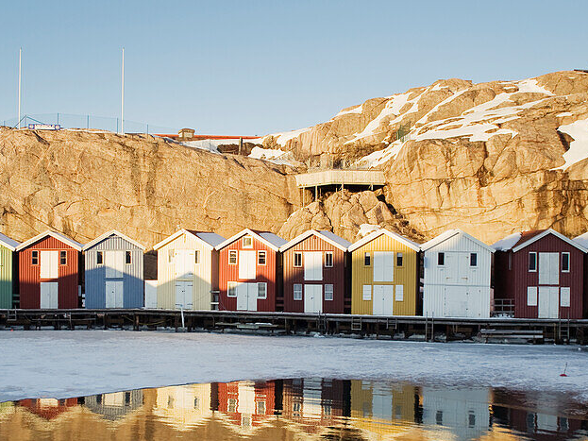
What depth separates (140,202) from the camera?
3064 inches

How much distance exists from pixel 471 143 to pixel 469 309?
27194 millimetres

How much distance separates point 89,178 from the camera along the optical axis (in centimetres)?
7755

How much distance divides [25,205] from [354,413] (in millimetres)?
59824

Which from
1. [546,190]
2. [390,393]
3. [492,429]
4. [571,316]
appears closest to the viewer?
[492,429]

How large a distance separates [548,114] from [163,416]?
64.3 m

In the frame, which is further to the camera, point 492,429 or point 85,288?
point 85,288

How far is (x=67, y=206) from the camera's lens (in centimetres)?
7574

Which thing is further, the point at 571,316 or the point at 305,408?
the point at 571,316

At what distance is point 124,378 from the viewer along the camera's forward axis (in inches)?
1128

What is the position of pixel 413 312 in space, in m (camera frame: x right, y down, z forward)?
(7.95, 6.16, 49.21)

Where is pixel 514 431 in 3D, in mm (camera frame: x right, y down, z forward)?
(6533, 6276, 21970)

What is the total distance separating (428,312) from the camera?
48.4 metres

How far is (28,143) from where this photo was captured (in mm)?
77724

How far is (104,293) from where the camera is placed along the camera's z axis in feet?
172

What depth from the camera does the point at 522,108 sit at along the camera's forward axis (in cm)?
8141

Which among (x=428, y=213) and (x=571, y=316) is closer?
(x=571, y=316)

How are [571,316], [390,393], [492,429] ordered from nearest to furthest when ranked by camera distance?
1. [492,429]
2. [390,393]
3. [571,316]

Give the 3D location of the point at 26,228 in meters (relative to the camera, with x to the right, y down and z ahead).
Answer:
(-28.07, 0.75, 73.96)

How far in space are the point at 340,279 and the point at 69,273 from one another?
19.6 metres

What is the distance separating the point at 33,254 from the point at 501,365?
33.5m

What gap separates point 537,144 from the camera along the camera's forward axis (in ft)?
229

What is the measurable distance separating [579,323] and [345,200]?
30.8m
